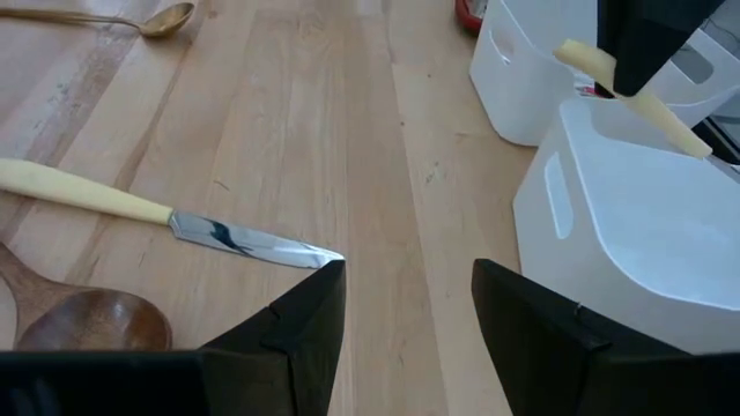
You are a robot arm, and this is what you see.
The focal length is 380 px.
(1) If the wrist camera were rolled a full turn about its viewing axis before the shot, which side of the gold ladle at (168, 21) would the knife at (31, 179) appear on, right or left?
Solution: left
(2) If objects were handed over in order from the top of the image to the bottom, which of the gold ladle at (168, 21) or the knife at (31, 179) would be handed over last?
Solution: the knife
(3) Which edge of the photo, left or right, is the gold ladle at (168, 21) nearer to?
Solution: left
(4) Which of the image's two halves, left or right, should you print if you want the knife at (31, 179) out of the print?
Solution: right
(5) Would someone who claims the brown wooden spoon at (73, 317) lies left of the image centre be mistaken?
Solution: no
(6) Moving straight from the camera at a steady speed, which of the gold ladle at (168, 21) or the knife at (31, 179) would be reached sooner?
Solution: the knife
